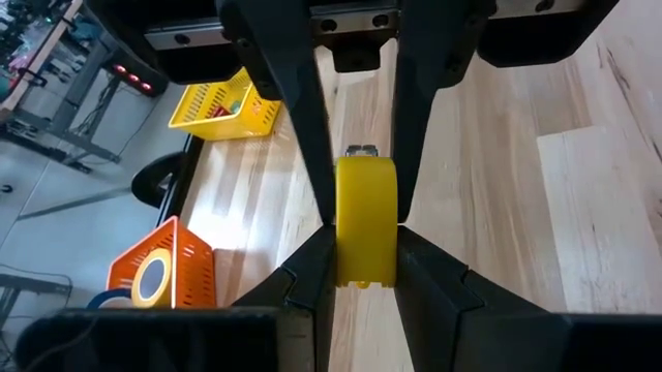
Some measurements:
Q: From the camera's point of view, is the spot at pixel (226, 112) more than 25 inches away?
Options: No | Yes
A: No
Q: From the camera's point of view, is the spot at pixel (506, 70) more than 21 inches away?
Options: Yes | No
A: No
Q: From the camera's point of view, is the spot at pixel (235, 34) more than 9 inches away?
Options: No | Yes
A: No
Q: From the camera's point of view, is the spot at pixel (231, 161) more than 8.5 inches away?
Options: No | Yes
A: Yes
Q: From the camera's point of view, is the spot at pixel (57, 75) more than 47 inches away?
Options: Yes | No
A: Yes
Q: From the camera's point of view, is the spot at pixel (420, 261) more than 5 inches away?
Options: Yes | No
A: No
